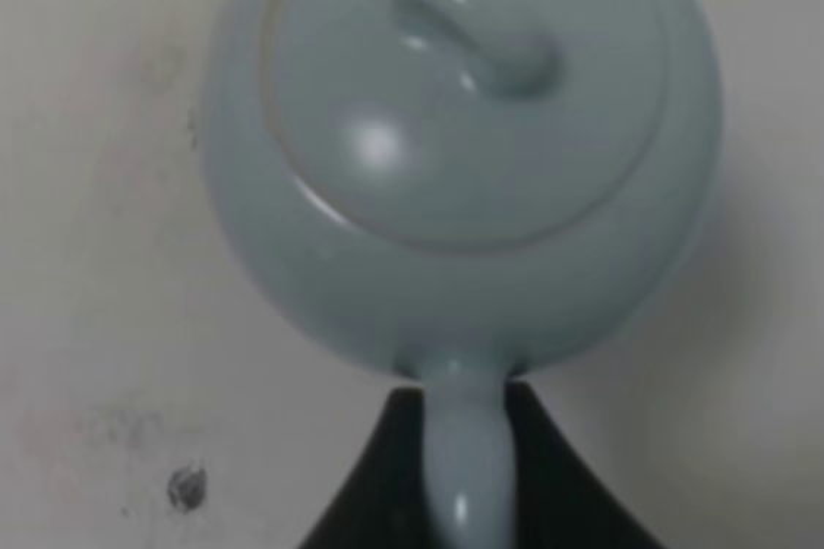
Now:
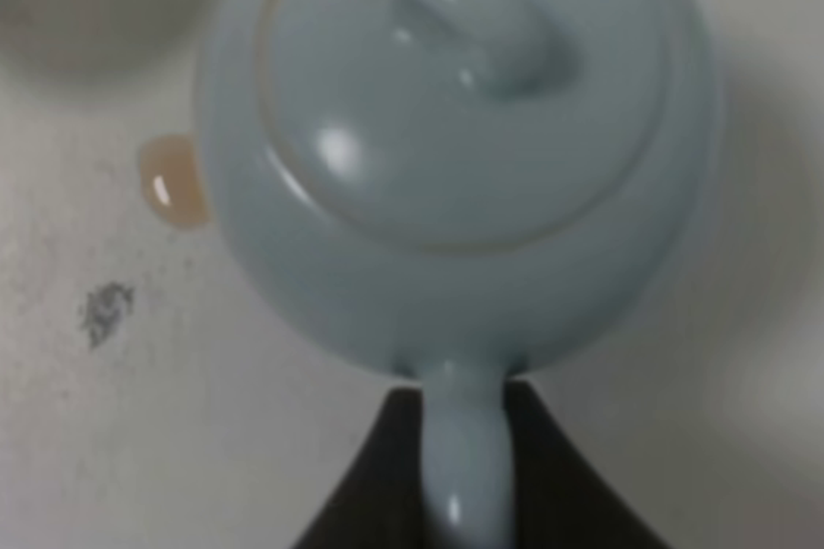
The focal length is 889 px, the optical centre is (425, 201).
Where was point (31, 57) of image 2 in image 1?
out of view
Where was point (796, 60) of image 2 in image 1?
[771, 96]
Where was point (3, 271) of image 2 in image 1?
[134, 66]
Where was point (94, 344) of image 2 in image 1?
[194, 146]
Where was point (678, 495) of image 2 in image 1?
[591, 377]
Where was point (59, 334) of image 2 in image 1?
[168, 130]
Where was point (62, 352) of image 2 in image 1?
[167, 144]
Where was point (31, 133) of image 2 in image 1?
out of view
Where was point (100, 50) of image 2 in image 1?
out of view
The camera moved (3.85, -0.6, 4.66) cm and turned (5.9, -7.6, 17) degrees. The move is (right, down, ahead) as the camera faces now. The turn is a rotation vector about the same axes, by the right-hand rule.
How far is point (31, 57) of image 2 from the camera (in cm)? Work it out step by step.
Same point in image 1: out of view, so can't triangulate
Depth ≈ 18.3 cm
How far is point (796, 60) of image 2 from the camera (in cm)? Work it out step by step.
Same point in image 1: (771, 96)
Lens distortion: small
With the camera's turn undone = (771, 96) rotated by (-5.9, 7.6, -17) degrees = (872, 64)
Shift in x = 872 − 796 = 76 px
Pixels from centre = 872 − 425 = 447 px
Depth = (focal length × move right − pixels from centre × move ahead) / shift = (889 × 3.85 − 447 × 4.66) / 76 = (3422.65 − 2083.02) / 76 = 1339.63 / 76 = 17.6 cm
